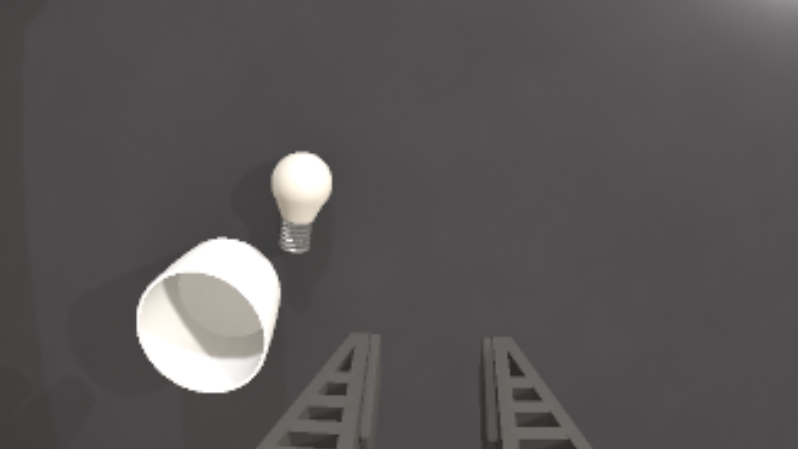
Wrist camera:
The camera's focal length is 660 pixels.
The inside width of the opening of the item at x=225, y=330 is 6 cm.
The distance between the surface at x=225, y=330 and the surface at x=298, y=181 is 10 cm.
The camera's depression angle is 72°.
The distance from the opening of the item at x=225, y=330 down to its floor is 5 cm.
